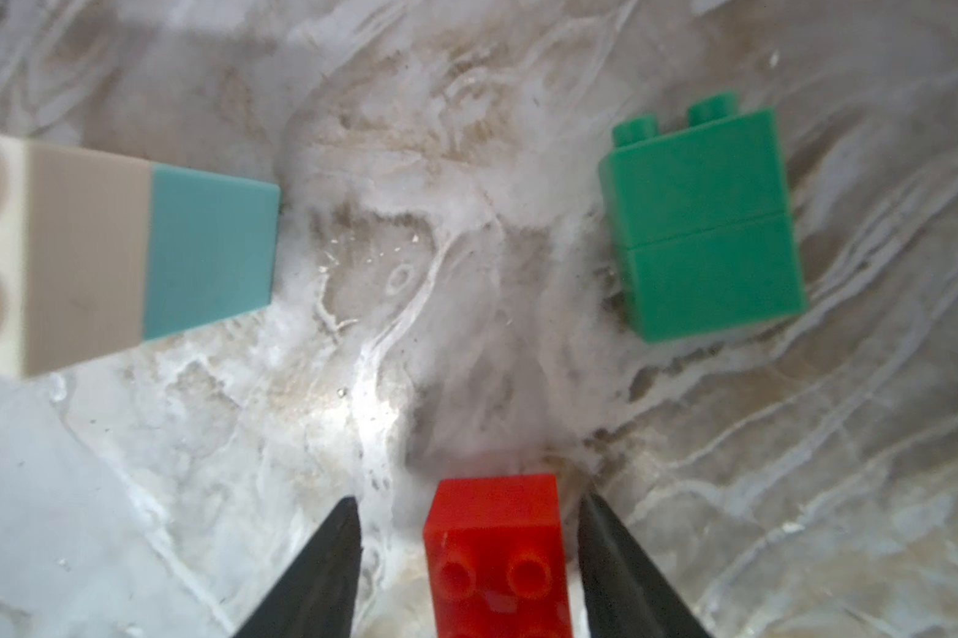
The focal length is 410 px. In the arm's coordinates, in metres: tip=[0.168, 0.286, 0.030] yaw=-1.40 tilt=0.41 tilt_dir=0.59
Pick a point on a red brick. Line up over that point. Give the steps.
Red brick: at (494, 555)
Spot straight below the gripper: (474, 519)
Error right in the image ≈ 0.005 m
Error up in the image ≈ -0.007 m
Image right, in the arm's axes = (cos(yaw), sin(yaw)) = (cos(-1.40), sin(-1.40)) = (0.170, -0.985)
Image up, in the arm's axes = (-sin(yaw), cos(yaw)) = (0.985, 0.170)
Move = error right × image right + error up × image up = 0.005 × (0.170, -0.985) + (-0.007) × (0.985, 0.170) = (-0.006, -0.006) m
Goal = tip + move = (0.168, 0.286) + (-0.006, -0.006) = (0.162, 0.280) m
Distance to move = √((-0.006)² + (-0.006)²) = 0.008 m
Already lined up (within 0.02 m)? 0.008 < 0.02, so yes
